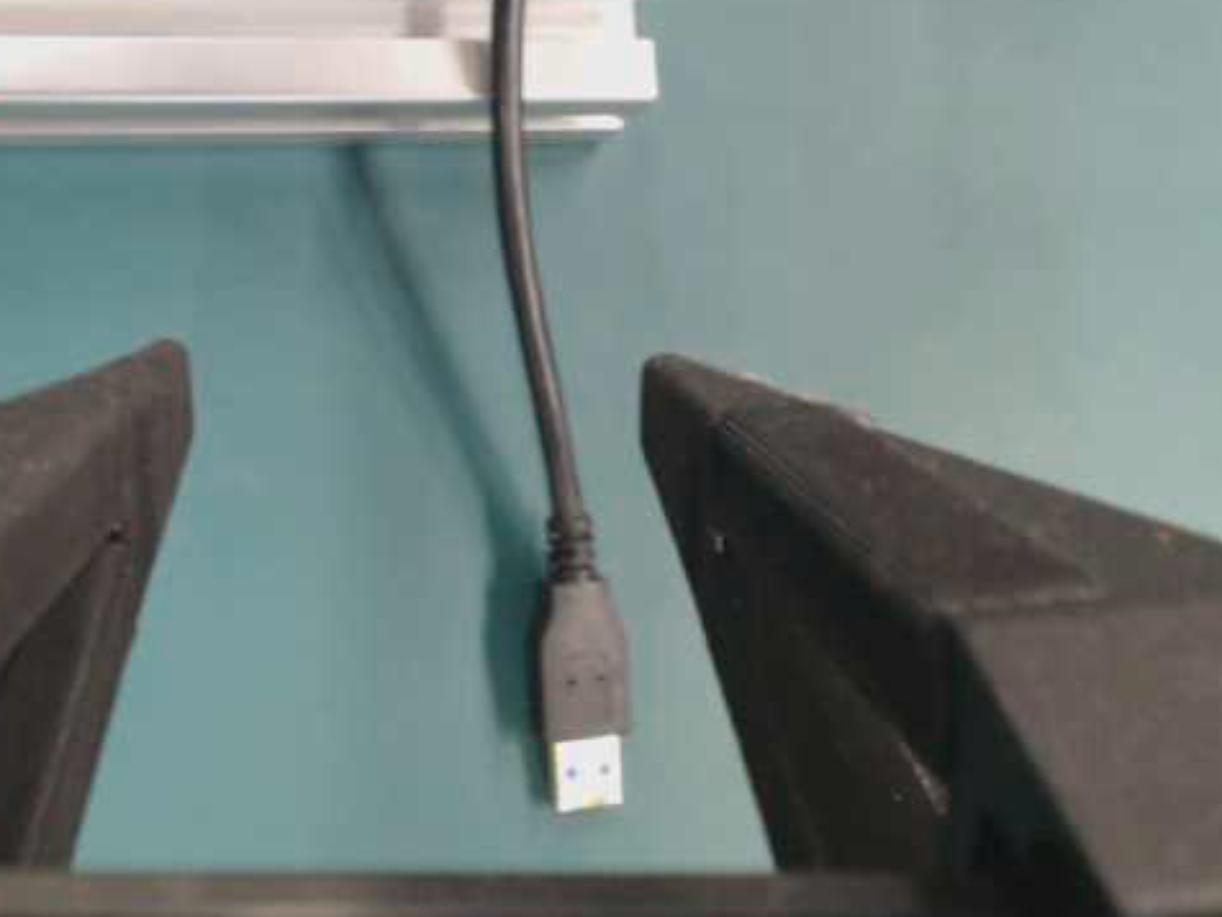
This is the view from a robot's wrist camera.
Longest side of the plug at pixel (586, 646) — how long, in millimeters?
approximately 41 mm
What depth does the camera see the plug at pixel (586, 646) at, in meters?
approximately 0.280 m
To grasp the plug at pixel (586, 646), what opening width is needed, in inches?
approximately 0.6 in
